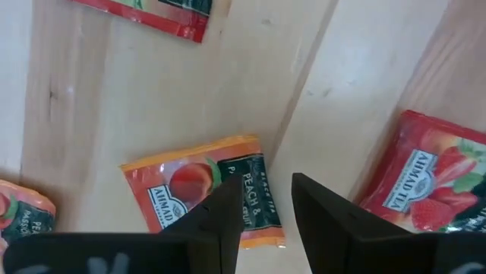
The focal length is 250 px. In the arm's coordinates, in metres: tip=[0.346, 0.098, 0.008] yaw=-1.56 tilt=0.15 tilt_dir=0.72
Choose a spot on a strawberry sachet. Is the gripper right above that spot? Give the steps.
Strawberry sachet: at (425, 189)
Where the gripper would land: (267, 169)
Error right in the picture ≈ 0.077 m
Error up in the picture ≈ -0.008 m
Picture right, in the arm's axes = (cos(yaw), sin(yaw)) = (cos(-1.56), sin(-1.56)) = (0.011, -1.000)
Picture up, in the arm's axes = (-sin(yaw), cos(yaw)) = (1.000, 0.011)
Move = error right × picture right + error up × picture up = 0.077 × (0.011, -1.000) + (-0.008) × (1.000, 0.011) = (-0.007, -0.077) m
Goal = tip + move = (0.346, 0.098) + (-0.007, -0.077) = (0.339, 0.021) m
Distance to move = √((-0.007)² + (-0.077)²) = 0.077 m
Lined up (within 0.02 m)? 0.077 ≥ 0.02, so no
